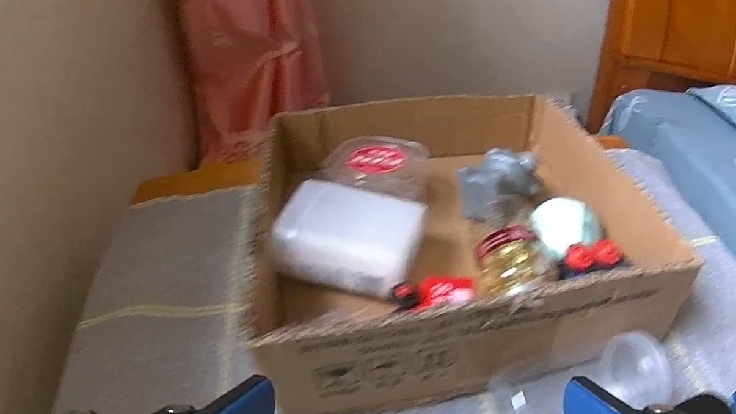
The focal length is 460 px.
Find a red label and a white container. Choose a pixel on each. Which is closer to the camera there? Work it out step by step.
Red label: pixel (375, 159), depth ≈ 33.4 cm
White container: pixel (348, 239), depth ≈ 26.1 cm
Comparison: 26.1 < 33.4
Answer: white container
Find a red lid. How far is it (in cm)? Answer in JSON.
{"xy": [578, 257], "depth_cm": 27.3}
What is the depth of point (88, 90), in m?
0.371
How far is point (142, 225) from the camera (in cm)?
35.3
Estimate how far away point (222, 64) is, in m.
0.647
